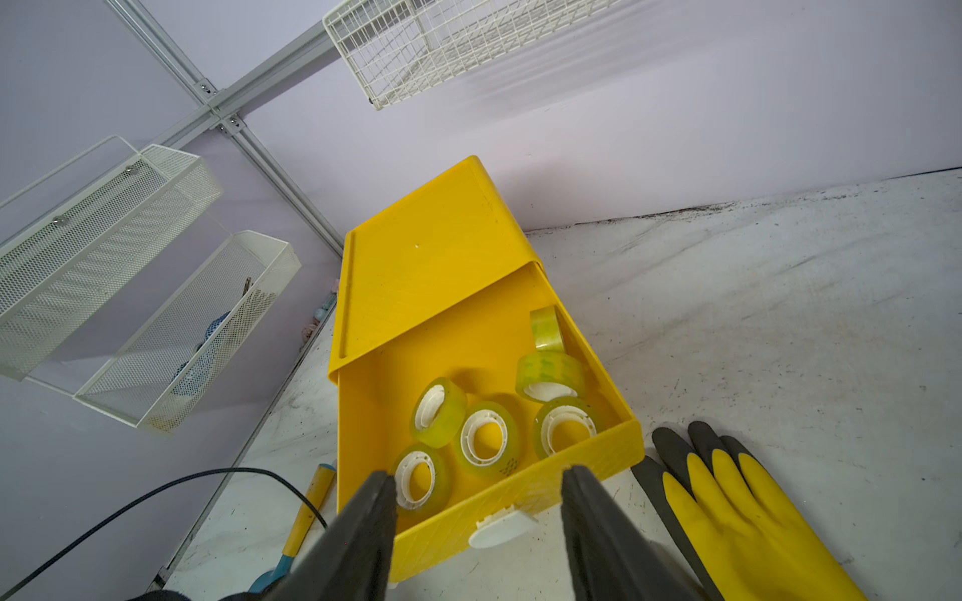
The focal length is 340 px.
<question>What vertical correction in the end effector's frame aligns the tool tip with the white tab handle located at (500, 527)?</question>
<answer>The up/down offset of the white tab handle located at (500, 527) from the tool axis, in the gripper's own frame, is 9.7 cm down.</answer>
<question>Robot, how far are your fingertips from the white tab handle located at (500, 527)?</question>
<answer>The white tab handle located at (500, 527) is 10.8 cm away.</answer>
